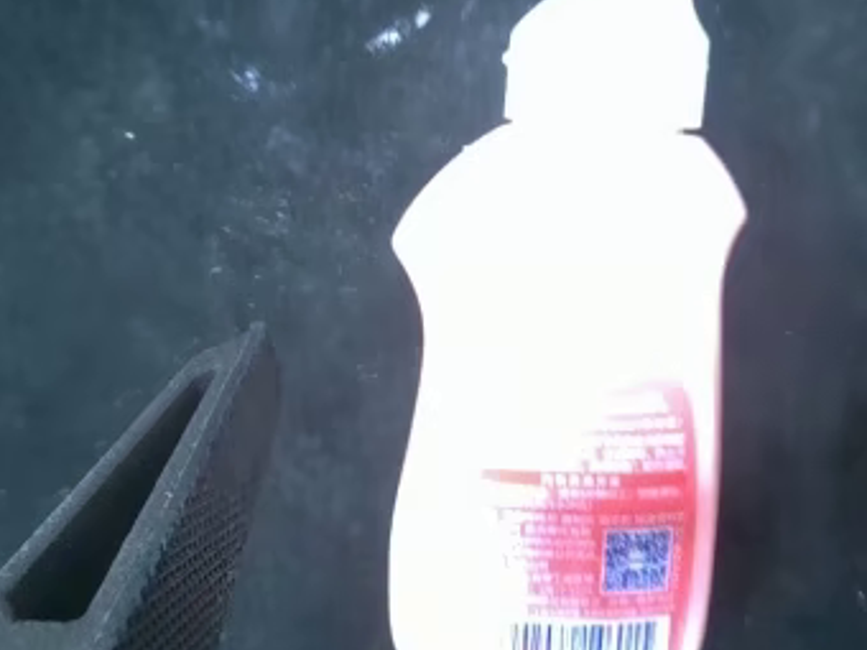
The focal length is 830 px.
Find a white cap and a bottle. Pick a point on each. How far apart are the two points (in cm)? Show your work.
White cap: at (608, 42), depth ≈ 10.8 cm
Bottle: at (567, 230), depth ≈ 11.4 cm
Difference in the image plane ≈ 2.4 cm
Depth difference = 11.4 - 10.8 = 0.6 cm
Distance = sqrt(difference in the image plane^2 + depth difference^2) = sqrt(2.4^2 + 0.6^2) = 2.5 cm
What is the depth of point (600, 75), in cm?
10.9
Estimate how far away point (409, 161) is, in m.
0.138
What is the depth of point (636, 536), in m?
0.127
